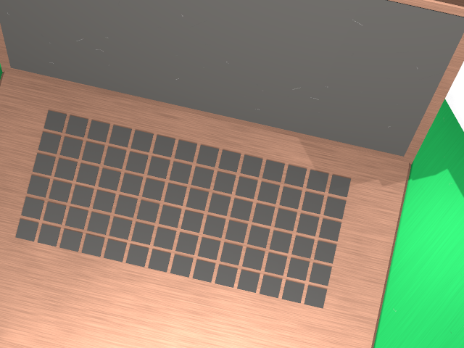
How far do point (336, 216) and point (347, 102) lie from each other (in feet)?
0.35

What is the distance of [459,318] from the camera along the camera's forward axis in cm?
85.8

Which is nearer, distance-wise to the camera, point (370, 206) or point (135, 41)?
point (135, 41)

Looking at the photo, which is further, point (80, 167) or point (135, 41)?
point (80, 167)

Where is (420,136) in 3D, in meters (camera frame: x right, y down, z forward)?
(0.151, -0.030, 0.823)

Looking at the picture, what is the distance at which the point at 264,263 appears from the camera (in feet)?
2.80

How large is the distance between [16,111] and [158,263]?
178 mm

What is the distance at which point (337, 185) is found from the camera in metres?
0.86

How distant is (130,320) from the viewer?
0.85 m

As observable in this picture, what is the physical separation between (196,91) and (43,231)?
173 mm

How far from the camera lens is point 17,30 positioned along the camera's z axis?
0.81m

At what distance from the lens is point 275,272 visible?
85.0 centimetres

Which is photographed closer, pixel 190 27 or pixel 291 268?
pixel 190 27

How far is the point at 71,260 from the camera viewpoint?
2.799 ft

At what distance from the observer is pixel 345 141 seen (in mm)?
854

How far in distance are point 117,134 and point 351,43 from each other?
236 mm

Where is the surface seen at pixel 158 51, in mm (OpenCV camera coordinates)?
(-57, -95, 795)
